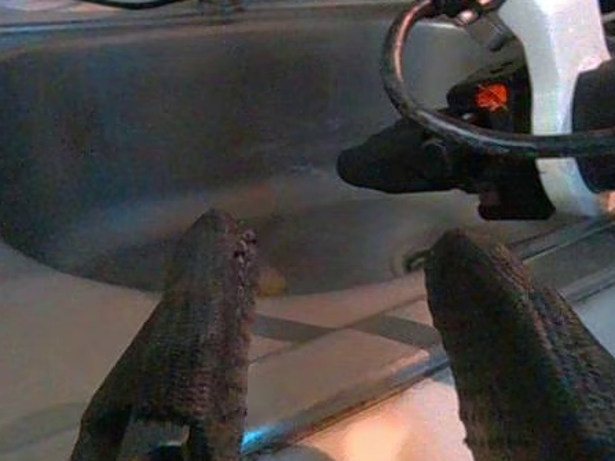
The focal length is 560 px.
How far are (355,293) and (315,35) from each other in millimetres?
405

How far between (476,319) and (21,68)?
37.5 centimetres

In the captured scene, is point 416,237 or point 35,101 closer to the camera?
point 35,101

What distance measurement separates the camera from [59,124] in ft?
1.296

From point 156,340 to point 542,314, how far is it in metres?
0.050

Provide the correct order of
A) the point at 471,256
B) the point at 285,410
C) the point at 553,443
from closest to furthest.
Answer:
the point at 553,443 < the point at 471,256 < the point at 285,410

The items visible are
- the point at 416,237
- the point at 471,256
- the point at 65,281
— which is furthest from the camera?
the point at 416,237

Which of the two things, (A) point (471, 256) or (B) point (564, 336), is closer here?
(B) point (564, 336)

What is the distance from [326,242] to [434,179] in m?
0.297

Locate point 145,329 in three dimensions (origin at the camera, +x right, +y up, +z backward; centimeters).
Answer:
(-2.2, -1.3, -7.4)

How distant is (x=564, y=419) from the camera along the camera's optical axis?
6.3 cm

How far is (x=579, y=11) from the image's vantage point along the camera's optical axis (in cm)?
18.6

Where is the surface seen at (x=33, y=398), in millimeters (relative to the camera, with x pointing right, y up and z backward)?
(-55, -34, -110)

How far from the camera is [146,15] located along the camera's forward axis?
44.8cm

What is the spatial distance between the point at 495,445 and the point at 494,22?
6.03 inches

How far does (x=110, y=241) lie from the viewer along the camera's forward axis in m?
0.445

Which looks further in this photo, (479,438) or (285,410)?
(285,410)

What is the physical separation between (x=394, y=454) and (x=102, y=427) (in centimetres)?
6.7

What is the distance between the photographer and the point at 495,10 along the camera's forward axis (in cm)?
18.3

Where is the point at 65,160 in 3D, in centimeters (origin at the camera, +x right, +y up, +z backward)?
(-17.8, 5.1, -40.4)

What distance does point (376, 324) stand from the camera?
13.6cm

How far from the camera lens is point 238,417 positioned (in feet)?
0.244

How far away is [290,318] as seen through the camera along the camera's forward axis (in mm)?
133
